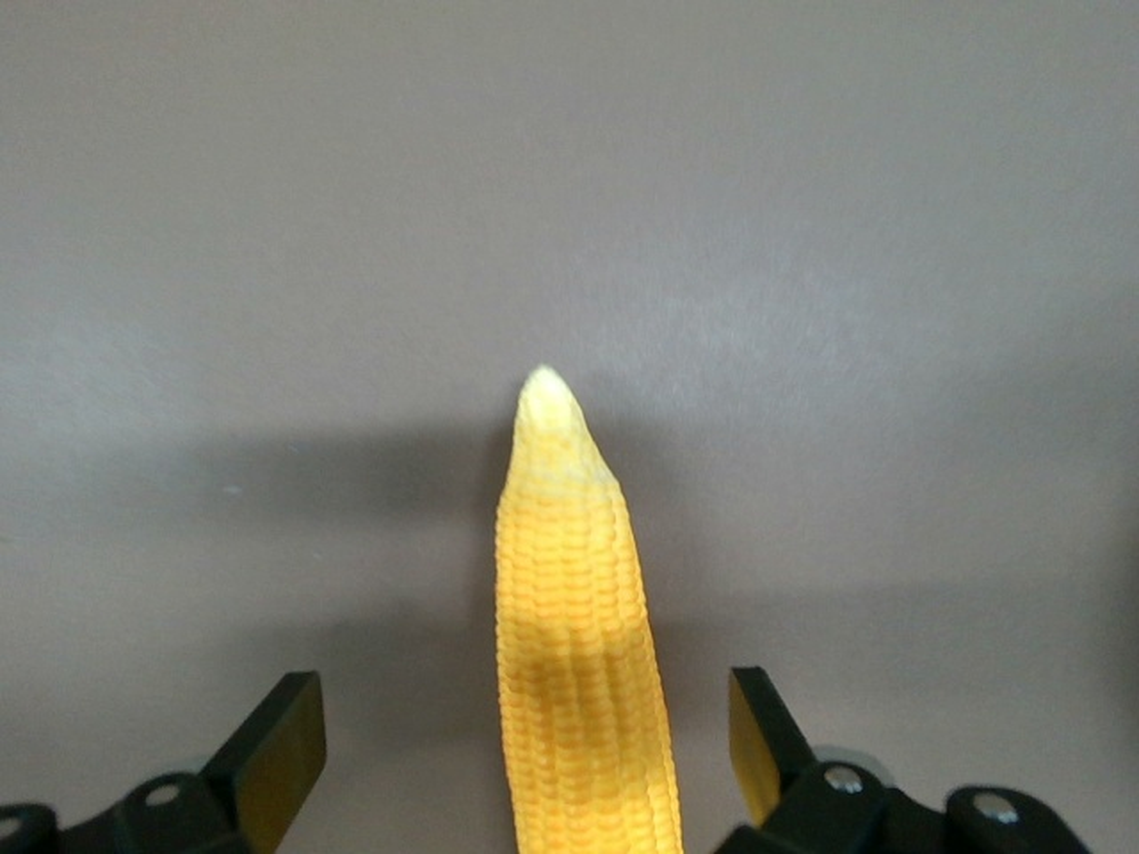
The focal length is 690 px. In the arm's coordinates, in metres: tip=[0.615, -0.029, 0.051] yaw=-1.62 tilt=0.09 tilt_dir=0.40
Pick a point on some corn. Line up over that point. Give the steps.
Corn: pixel (579, 660)
Going straight down, the gripper lands at: (533, 659)
Offset right in the image ≈ 0.011 m
Offset up in the image ≈ 0.001 m
Image right, in the arm's axes = (cos(yaw), sin(yaw)) = (cos(-1.62), sin(-1.62)) = (-0.049, -0.999)
Image up, in the arm's axes = (-sin(yaw), cos(yaw)) = (0.999, -0.049)
Move = offset right × image right + offset up × image up = 0.011 × (-0.049, -0.999) + 0.001 × (0.999, -0.049) = (0.000, -0.011) m
New position = tip + move = (0.615, -0.029) + (0.000, -0.011) = (0.615, -0.040) m
Length of the move = √(0.000² + (-0.011)²) = 0.011 m
Lined up to begin with (within 0.02 m)? 0.011 < 0.02, so yes
